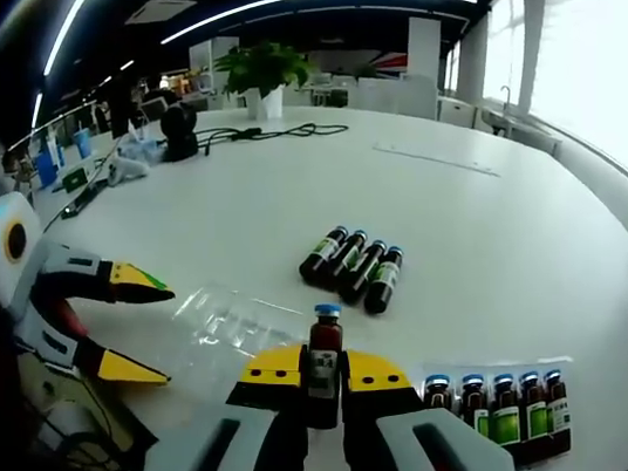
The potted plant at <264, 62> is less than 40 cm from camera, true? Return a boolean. False
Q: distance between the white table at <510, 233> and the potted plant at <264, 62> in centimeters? About 83.6 cm.
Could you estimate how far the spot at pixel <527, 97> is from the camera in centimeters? Somewhere near 143.1 cm.
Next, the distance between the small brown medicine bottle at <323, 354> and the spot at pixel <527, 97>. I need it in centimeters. 281.4 cm
